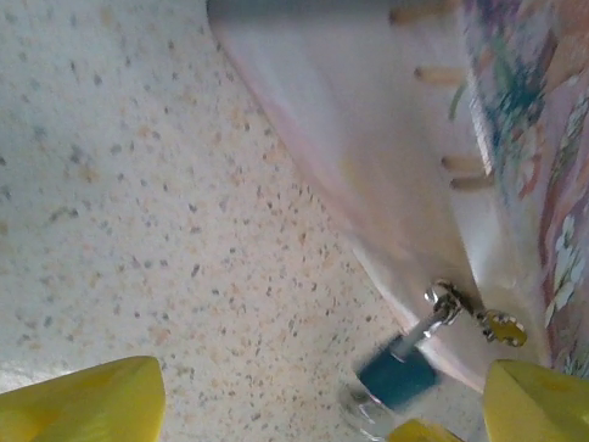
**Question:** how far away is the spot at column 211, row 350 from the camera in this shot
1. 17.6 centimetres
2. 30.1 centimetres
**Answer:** 1.

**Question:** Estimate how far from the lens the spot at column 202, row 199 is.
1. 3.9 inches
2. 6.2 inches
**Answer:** 2.

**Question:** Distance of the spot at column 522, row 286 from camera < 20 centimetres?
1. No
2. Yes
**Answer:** 2.

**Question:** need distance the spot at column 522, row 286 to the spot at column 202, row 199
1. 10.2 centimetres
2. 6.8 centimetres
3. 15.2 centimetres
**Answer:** 1.

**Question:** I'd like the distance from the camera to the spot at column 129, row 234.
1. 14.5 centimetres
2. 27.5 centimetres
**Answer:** 1.

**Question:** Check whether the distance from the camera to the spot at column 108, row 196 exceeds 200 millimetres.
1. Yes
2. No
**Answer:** 2.

